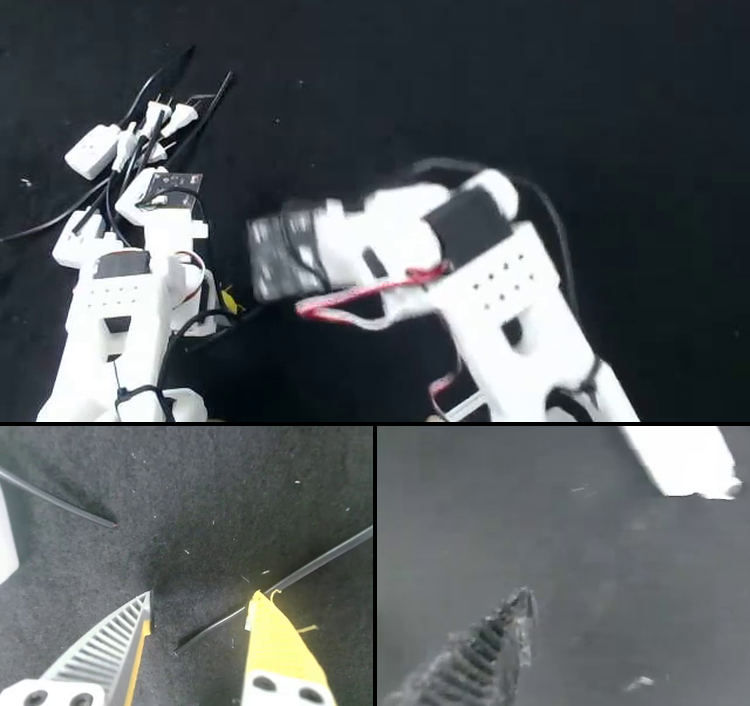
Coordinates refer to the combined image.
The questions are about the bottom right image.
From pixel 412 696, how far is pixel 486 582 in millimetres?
160

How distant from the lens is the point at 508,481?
22.9cm

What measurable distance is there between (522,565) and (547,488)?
4.4 centimetres

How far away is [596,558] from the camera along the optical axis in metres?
0.255

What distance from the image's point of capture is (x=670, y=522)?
0.834 ft

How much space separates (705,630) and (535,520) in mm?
130

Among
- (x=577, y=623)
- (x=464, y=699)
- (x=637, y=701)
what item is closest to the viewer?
(x=464, y=699)

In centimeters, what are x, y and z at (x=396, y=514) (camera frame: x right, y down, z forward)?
(-8.0, -2.5, 22.6)

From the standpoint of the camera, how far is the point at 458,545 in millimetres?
238

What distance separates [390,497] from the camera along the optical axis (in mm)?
223

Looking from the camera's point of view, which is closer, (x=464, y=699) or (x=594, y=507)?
(x=464, y=699)

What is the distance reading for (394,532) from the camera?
23.0 cm

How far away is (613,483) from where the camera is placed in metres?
0.239

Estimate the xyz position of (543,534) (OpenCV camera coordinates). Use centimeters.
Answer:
(-1.0, -1.6, 24.4)

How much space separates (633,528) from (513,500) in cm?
6.7

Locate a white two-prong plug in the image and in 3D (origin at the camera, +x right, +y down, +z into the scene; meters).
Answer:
(677, 435), at (0.053, -0.061, 0.214)

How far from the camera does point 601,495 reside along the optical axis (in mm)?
240
